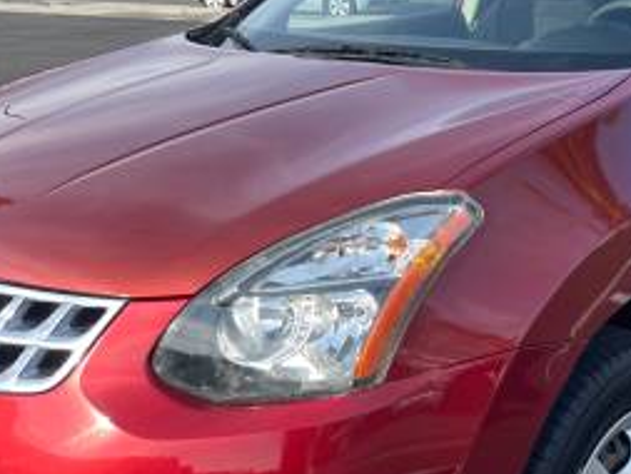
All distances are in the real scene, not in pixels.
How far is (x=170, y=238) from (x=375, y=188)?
37 centimetres

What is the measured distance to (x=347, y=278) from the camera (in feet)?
6.95

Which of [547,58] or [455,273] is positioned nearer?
[455,273]

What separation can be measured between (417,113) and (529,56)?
0.52 metres

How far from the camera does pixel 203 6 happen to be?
23.2 m

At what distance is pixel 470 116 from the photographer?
2523 millimetres

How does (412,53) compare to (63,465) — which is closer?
(63,465)

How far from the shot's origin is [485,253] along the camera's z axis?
217 cm

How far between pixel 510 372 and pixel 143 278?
0.64 meters

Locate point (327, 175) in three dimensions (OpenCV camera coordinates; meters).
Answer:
(0.02, -0.11, 2.31)

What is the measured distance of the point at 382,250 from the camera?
84.5 inches

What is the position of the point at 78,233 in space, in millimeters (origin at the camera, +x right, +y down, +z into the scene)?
(-410, -7, 2235)

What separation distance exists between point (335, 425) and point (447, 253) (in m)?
0.36

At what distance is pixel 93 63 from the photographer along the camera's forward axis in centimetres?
357

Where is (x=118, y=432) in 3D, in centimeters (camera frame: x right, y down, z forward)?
(-31, 31, 204)

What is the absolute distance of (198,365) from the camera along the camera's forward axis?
81.8 inches

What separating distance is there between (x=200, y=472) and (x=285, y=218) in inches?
18.0

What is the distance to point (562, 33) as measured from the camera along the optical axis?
121 inches

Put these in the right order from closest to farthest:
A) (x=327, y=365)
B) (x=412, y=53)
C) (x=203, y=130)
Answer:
(x=327, y=365) → (x=203, y=130) → (x=412, y=53)

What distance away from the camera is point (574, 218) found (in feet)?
7.58

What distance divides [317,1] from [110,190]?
1.57 m

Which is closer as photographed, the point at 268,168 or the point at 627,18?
the point at 268,168

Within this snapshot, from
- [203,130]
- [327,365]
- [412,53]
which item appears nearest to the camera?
[327,365]
